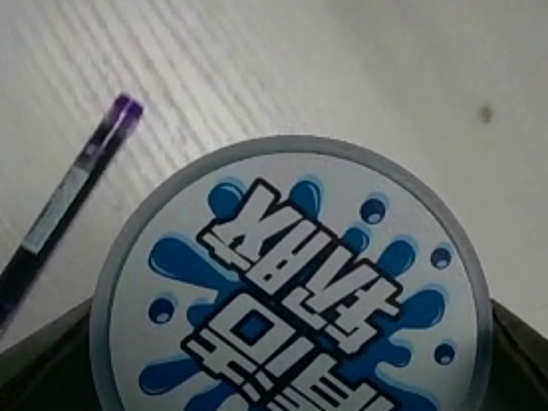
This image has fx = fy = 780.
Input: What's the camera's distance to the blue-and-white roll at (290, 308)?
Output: 0.120 meters.
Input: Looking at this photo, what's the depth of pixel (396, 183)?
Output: 0.120 meters.
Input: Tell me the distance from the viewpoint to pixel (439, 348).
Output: 0.119 meters.
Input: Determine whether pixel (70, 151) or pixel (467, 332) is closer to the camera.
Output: Pixel (467, 332).
